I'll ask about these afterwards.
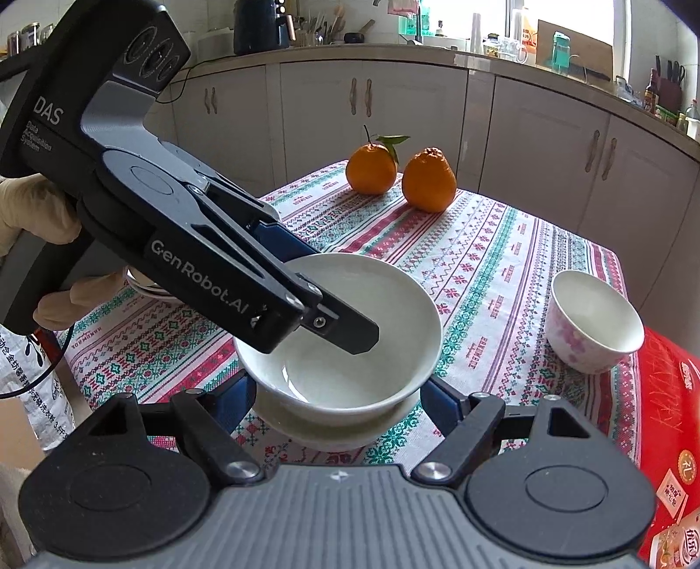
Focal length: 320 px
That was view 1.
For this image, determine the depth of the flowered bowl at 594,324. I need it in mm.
258 millimeters
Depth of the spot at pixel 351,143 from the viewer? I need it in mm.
1150 millimeters
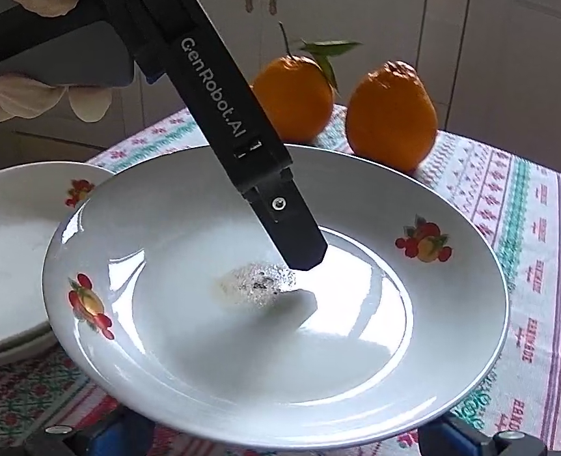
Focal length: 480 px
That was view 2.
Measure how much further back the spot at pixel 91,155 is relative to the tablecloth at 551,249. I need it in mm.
1200 millimeters
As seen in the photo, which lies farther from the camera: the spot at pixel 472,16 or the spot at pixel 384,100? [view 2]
The spot at pixel 472,16
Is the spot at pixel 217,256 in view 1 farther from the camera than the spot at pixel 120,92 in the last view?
Nope
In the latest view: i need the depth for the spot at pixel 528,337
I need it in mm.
259 millimeters
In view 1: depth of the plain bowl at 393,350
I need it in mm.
176 millimeters
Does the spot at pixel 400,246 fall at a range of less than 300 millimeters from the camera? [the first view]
Nope
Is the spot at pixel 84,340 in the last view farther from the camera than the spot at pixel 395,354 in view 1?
Nope
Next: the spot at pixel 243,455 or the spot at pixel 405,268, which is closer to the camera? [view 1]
The spot at pixel 243,455
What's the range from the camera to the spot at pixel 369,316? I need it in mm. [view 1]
190 millimeters
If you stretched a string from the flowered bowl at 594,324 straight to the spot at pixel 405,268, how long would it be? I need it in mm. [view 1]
220 millimeters
